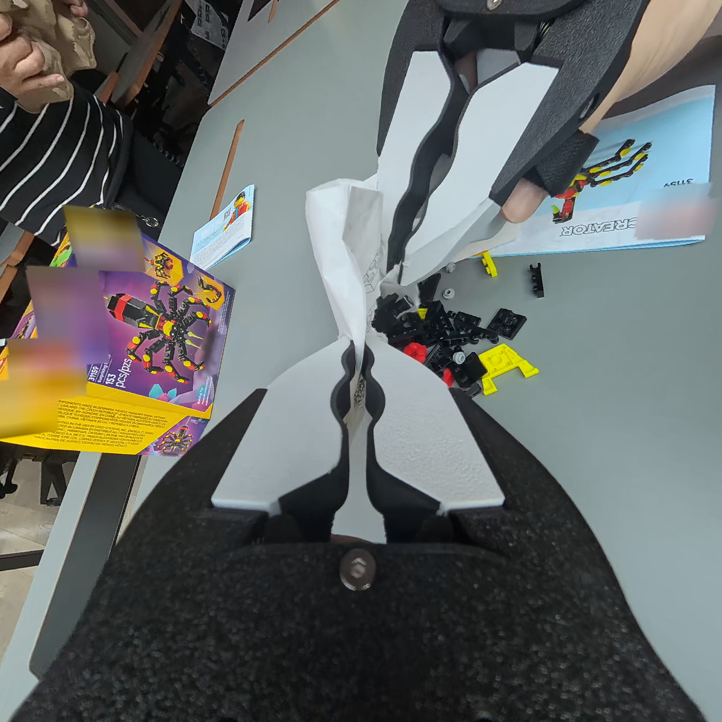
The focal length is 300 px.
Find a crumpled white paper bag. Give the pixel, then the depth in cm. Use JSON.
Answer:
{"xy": [340, 242], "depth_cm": 11.3}

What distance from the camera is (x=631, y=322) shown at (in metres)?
0.159

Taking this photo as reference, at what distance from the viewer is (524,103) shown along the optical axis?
0.108m

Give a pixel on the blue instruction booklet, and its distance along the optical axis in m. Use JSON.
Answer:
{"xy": [625, 203], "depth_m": 0.179}

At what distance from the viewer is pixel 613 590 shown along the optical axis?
0.166ft

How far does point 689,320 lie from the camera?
0.485 ft

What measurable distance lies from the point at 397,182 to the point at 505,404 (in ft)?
0.434

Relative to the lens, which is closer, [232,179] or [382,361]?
[382,361]

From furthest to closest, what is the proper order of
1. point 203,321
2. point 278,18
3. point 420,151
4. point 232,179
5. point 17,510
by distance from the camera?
point 17,510
point 278,18
point 232,179
point 203,321
point 420,151

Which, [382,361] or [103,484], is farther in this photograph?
[103,484]

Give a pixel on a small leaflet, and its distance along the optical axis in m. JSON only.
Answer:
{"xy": [226, 226], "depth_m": 0.420}

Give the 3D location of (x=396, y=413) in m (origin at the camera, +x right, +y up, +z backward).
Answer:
(0.010, -0.015, -0.085)

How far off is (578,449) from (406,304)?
0.402ft

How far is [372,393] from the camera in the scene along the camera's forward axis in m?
0.101

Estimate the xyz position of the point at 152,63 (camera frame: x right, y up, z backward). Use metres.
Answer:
(-1.222, 1.745, -1.776)

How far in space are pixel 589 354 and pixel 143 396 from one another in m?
0.324

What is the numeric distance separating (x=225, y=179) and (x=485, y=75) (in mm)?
485

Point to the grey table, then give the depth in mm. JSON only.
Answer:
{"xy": [605, 488], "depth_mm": 142}

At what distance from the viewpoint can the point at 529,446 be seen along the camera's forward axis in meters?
0.163

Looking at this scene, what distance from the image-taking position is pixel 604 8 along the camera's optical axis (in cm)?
9.1

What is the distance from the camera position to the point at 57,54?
436 mm
